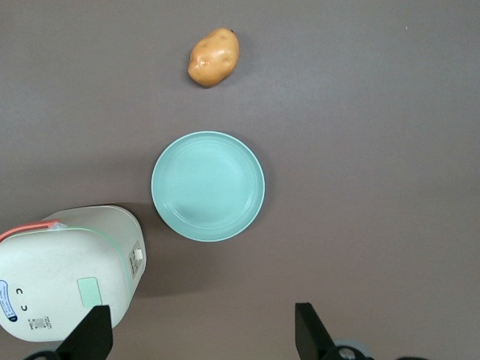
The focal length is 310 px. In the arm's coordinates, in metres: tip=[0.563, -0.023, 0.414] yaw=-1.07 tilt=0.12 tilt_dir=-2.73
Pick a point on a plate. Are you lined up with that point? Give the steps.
Plate: at (208, 186)
Where the gripper would land: (223, 167)
Error right in the picture: about -0.029 m
Error up in the picture: about -0.034 m
Picture right, in the arm's axes = (cos(yaw), sin(yaw)) = (cos(-1.07), sin(-1.07)) = (0.480, -0.877)
Picture up, in the arm's axes = (-sin(yaw), cos(yaw)) = (0.877, 0.480)
Move = error right * picture right + error up * picture up = -0.029 * (0.480, -0.877) + (-0.034) * (0.877, 0.480) = (-0.044, 0.009) m
Target = tip + move = (0.563, -0.023) + (-0.044, 0.009) = (0.519, -0.014) m
Distance to move = sqrt((-0.044)^2 + 0.009^2) = 0.045 m
Lined up (within 0.02 m)? 0.045 >= 0.02, so no
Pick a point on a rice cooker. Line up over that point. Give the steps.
Rice cooker: at (61, 270)
Where the gripper would land: (223, 167)
Error right in the picture: about -0.213 m
Error up in the picture: about -0.104 m
Picture right, in the arm's axes = (cos(yaw), sin(yaw)) = (cos(-1.07), sin(-1.07)) = (0.480, -0.877)
Picture up, in the arm's axes = (-sin(yaw), cos(yaw)) = (0.877, 0.480)
Move = error right * picture right + error up * picture up = -0.213 * (0.480, -0.877) + (-0.104) * (0.877, 0.480) = (-0.193, 0.137) m
Target = tip + move = (0.563, -0.023) + (-0.193, 0.137) = (0.370, 0.114) m
Distance to move = sqrt((-0.193)^2 + 0.137^2) = 0.237 m
Lined up before the move (within 0.02 m)? 0.237 >= 0.02, so no
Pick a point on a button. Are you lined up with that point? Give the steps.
Button: at (87, 291)
Where the gripper would land: (223, 167)
Error right in the picture: about -0.183 m
Error up in the picture: about -0.135 m
Picture right, in the arm's axes = (cos(yaw), sin(yaw)) = (cos(-1.07), sin(-1.07)) = (0.480, -0.877)
Picture up, in the arm's axes = (-sin(yaw), cos(yaw)) = (0.877, 0.480)
Move = error right * picture right + error up * picture up = -0.183 * (0.480, -0.877) + (-0.135) * (0.877, 0.480) = (-0.206, 0.096) m
Target = tip + move = (0.563, -0.023) + (-0.206, 0.096) = (0.357, 0.073) m
Distance to move = sqrt((-0.206)^2 + 0.096^2) = 0.227 m
Lined up (within 0.02 m)? 0.227 >= 0.02, so no
